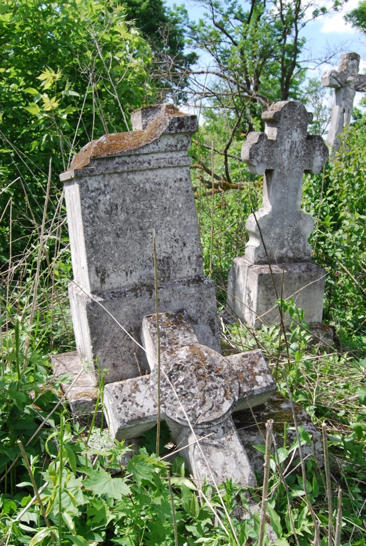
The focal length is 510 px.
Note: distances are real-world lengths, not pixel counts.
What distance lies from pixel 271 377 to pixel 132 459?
781 millimetres

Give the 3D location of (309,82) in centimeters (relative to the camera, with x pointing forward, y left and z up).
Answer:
(1977, -481, 726)

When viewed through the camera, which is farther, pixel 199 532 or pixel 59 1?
pixel 59 1

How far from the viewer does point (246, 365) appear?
2106mm

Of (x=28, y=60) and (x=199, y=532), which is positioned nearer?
(x=199, y=532)

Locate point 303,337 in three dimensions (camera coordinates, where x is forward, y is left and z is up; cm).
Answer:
(279, -65, -35)

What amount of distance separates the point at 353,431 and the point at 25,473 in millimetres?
1394

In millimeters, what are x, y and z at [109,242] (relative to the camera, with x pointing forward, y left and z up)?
(2197, 315, 130)

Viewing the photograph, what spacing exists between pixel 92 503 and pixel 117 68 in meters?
3.19

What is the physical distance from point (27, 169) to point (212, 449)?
9.06ft

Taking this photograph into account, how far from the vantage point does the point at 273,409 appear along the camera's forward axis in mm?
2191

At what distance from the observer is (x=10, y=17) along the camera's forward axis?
3.57 metres

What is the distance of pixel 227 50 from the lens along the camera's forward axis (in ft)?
56.7

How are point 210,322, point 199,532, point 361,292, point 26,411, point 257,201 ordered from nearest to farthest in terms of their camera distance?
point 199,532, point 26,411, point 210,322, point 361,292, point 257,201

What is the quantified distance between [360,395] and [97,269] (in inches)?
50.7

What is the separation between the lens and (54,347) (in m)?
3.00

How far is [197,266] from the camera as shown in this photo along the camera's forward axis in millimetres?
2381

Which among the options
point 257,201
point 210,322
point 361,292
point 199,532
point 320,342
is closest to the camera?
point 199,532

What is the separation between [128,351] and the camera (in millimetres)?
2282

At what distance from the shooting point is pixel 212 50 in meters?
13.3

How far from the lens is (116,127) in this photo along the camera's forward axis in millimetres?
4098

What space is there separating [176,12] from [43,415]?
23.0m

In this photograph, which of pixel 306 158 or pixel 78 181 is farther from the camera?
pixel 306 158
